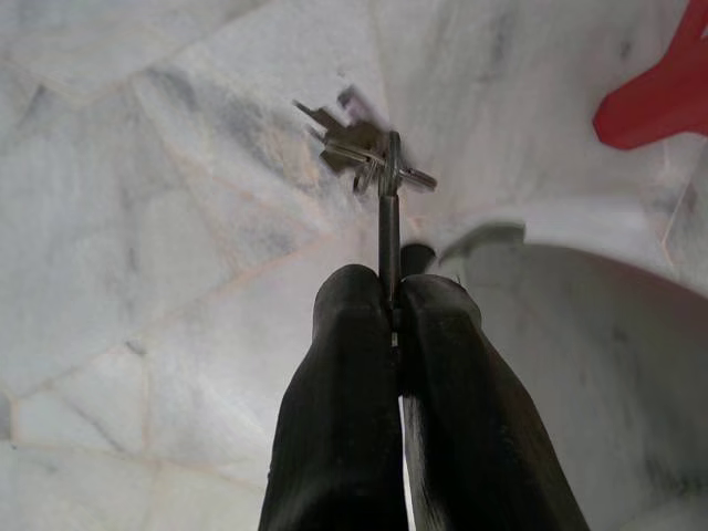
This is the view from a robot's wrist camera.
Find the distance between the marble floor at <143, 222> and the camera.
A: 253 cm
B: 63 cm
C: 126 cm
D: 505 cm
B
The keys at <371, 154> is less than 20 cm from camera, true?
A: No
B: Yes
B
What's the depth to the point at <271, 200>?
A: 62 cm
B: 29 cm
A
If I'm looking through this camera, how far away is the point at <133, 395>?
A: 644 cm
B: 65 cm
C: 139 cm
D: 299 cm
B
